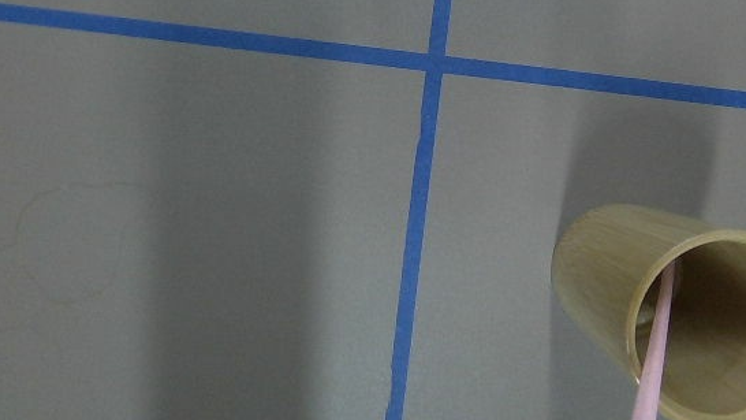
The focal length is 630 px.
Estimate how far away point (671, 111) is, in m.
0.371
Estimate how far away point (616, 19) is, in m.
0.367
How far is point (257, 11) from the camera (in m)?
0.360
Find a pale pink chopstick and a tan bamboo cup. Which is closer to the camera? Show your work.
Pale pink chopstick: at (648, 386), depth ~ 23.5 cm
Tan bamboo cup: at (707, 319), depth ~ 32.6 cm
Comparison: 23.5 < 32.6
Answer: pale pink chopstick
